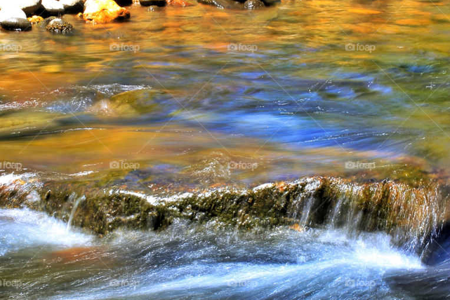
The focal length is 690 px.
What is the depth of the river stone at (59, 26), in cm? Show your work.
Edge pixels: (45, 26), (73, 27)
Actual span ≈ 23.9 cm
Span in pixels = √((73 - 45)² + (27 - 26)²) = 28 px
Depth = focal length × actual span / span in pixels = 690 × 23.9 / 28 = 589.0 cm
